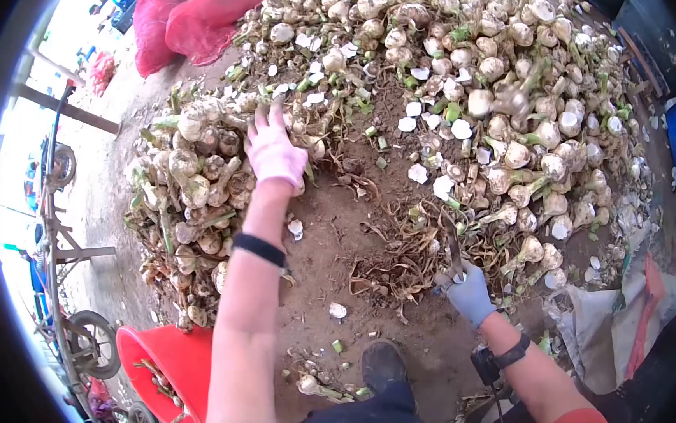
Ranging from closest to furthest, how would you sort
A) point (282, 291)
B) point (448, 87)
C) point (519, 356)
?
point (519, 356) < point (448, 87) < point (282, 291)

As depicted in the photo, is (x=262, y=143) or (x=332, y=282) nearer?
(x=262, y=143)

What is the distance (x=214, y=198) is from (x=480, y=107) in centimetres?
52.6

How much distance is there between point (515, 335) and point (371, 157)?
42.9cm

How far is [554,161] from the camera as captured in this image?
0.907 feet

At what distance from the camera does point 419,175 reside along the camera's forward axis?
1.469 feet

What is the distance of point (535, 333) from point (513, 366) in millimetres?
255

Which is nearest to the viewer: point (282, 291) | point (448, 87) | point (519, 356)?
point (519, 356)

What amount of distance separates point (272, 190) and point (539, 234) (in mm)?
521

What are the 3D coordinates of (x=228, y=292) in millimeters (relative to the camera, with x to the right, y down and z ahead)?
(-127, 92, 242)

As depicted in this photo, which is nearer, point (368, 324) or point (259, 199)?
point (259, 199)

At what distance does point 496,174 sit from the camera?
1.189 feet

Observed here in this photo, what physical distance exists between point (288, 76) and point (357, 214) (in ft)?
1.32

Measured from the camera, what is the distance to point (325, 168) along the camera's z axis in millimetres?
501

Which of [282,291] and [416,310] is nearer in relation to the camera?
[416,310]

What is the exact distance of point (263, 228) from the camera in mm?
290

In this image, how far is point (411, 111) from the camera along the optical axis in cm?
45.8

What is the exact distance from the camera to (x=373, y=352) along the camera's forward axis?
415 mm

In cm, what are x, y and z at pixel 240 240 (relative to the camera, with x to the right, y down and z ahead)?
(-12.2, 3.6, 28.0)

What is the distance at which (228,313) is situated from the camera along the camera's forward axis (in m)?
0.23

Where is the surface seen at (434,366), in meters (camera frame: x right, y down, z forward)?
(0.201, 0.344, 0.412)

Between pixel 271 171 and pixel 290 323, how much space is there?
35.3cm

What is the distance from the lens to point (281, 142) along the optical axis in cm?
32.4
